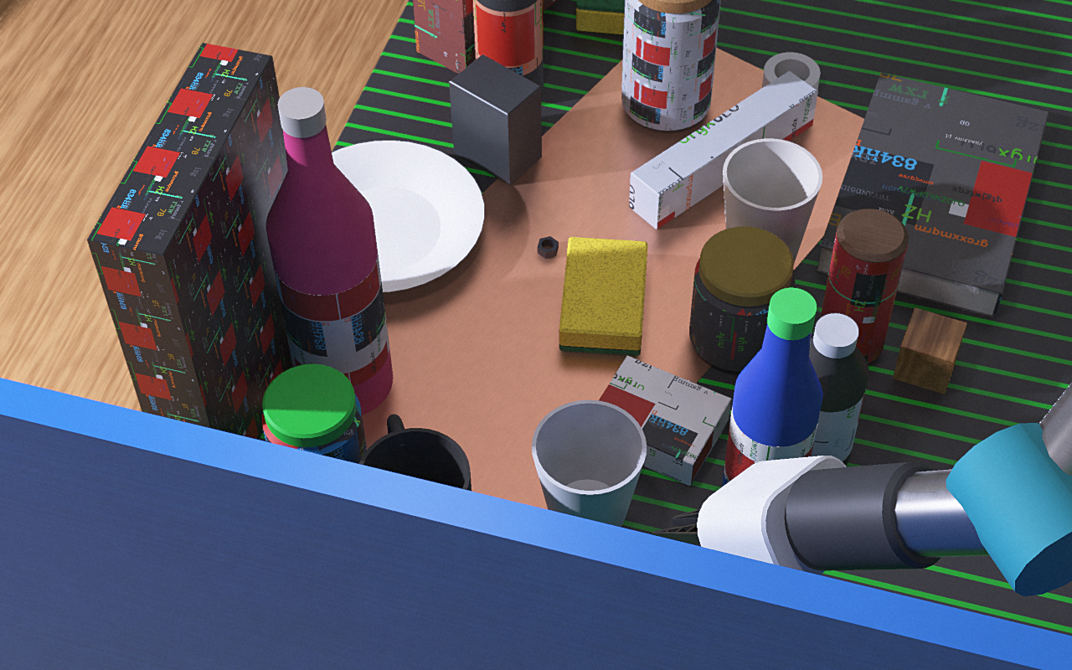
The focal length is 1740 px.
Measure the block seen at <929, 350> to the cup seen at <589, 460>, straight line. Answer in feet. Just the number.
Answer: 0.9
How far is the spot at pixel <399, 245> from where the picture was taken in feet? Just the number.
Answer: 4.8
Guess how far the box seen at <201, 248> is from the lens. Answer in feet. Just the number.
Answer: 3.7
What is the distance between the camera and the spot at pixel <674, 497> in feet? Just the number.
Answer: 4.3
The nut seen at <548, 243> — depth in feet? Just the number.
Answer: 4.8
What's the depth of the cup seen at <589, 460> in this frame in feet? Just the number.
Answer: 4.2
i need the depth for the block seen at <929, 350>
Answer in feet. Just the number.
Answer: 4.4
